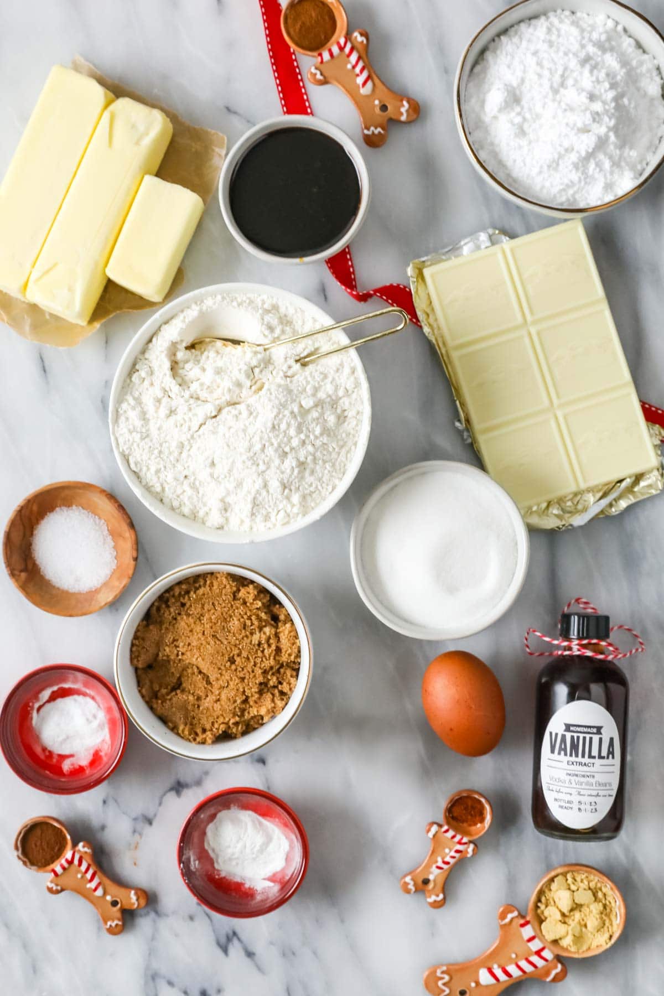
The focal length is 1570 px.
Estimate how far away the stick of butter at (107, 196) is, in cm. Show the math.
Opposite edges: (146, 106), (51, 314)
Physical size parallel to the image plane: about 12.0 cm
Size in the image = sqrt((146 - 51)^2 + (314 - 106)^2) = 229 px
Depth = focal length * physical size / size in the image = 1570 * 12.0 / 229 = 82.3 cm
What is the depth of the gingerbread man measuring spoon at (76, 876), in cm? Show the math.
Opposite edges: (16, 833), (124, 924)
Physical size parallel to the image plane: about 7.6 cm
Size in the image = sqrt((124 - 16)^2 + (924 - 833)^2) = 141 px
Depth = focal length * physical size / size in the image = 1570 * 7.6 / 141 = 84.6 cm
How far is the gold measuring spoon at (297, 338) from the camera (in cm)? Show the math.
Opposite edges: (186, 349), (406, 314)
Physical size parallel to the image plane: about 11.3 cm
Size in the image = sqrt((406 - 186)^2 + (349 - 314)^2) = 223 px
Depth = focal length * physical size / size in the image = 1570 * 11.3 / 223 = 79.6 cm
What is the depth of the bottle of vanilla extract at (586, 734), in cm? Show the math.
Opposite edges: (583, 601), (574, 840)
Physical size parallel to the image plane: about 12.5 cm
Size in the image = sqrt((583 - 574)^2 + (840 - 601)^2) = 239 px
Depth = focal length * physical size / size in the image = 1570 * 12.5 / 239 = 82.1 cm
